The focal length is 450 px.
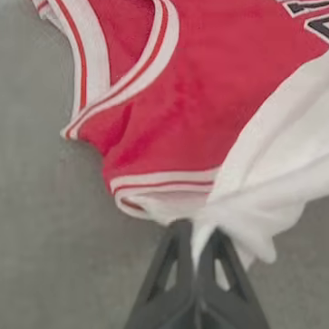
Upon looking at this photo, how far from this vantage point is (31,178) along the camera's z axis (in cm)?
26.1

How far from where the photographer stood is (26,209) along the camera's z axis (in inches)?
9.87

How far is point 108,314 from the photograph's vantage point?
214mm

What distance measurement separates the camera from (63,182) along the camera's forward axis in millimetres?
255

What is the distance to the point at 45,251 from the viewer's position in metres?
0.236
